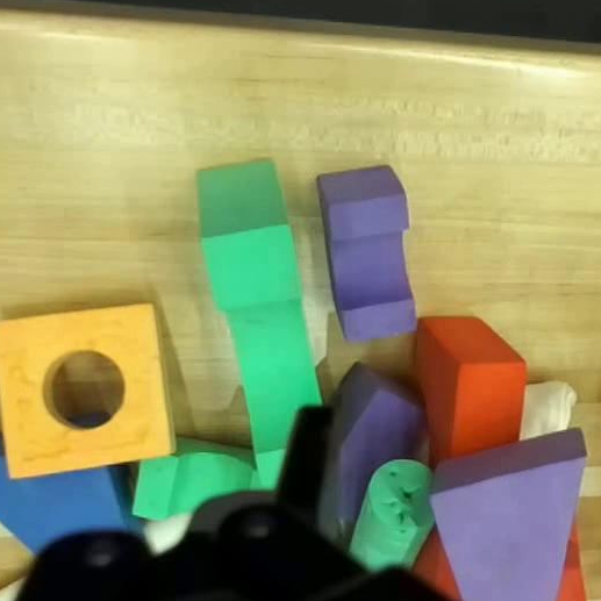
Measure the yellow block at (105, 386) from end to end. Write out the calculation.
Actual size ≈ 7.5 cm
Opposite edges: (0, 401), (163, 378)
Size in pixels = √((163 - 0)² + (401 - 378)²) = 165 px
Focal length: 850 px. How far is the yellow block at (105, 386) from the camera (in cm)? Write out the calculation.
Depth = focal length × actual size / size in pixels = 850 × 7.5 / 165 = 38.6 cm
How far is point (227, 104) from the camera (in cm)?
38.9
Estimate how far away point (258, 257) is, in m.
0.350
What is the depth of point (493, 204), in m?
0.449
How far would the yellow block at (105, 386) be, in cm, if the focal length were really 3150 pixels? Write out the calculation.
Depth = focal length × actual size / size in pixels = 3150 × 7.5 / 165 = 143.2 cm
